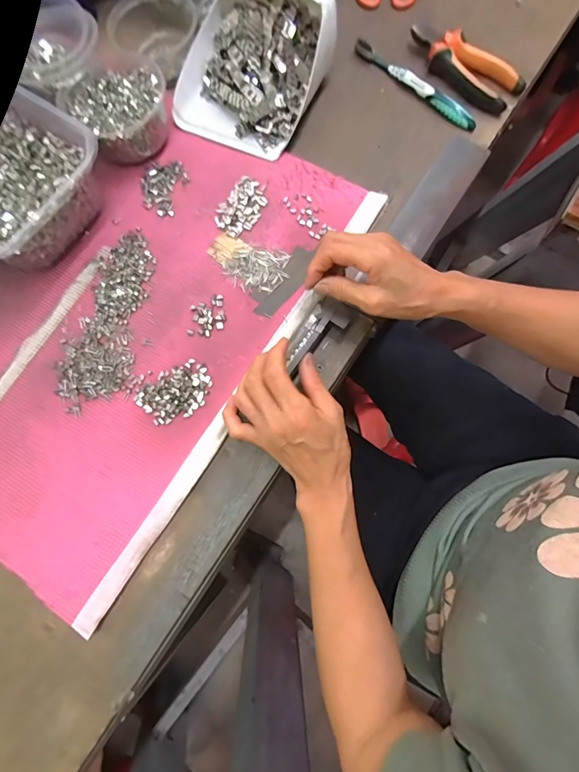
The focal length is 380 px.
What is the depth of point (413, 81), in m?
0.460
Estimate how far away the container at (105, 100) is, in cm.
44.2
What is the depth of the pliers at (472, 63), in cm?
46.5
